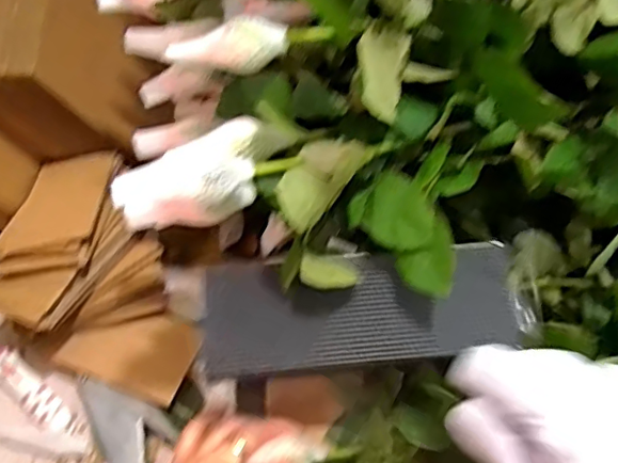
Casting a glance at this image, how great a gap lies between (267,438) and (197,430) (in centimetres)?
5.5

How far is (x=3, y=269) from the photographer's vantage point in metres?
0.56

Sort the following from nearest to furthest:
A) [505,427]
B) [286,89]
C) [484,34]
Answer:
[505,427] → [484,34] → [286,89]

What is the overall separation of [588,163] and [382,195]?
164mm

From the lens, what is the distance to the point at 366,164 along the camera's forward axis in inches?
15.84

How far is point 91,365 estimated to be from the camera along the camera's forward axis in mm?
607

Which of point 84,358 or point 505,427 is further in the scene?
point 84,358

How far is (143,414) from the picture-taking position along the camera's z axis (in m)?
0.58

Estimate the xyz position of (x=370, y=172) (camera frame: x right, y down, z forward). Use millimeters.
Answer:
(42, -40, 415)

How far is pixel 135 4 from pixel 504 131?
1.023ft

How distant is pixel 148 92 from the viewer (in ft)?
1.71

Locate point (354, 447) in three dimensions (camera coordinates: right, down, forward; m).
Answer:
(0.036, 0.170, 0.479)

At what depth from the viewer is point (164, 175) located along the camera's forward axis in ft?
1.28

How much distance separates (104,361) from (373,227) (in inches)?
13.44

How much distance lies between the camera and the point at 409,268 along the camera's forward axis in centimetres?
39.0

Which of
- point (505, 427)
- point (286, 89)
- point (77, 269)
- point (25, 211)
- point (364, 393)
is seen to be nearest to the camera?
point (505, 427)

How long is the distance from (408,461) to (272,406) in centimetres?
12.1

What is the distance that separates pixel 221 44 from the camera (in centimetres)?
40.2

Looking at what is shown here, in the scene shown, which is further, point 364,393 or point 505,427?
point 364,393

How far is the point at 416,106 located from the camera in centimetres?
41.0

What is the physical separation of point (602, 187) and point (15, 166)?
1.789ft

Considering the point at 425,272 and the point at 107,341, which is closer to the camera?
the point at 425,272

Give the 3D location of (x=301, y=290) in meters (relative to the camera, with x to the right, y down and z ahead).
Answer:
(-0.005, 0.040, 0.415)
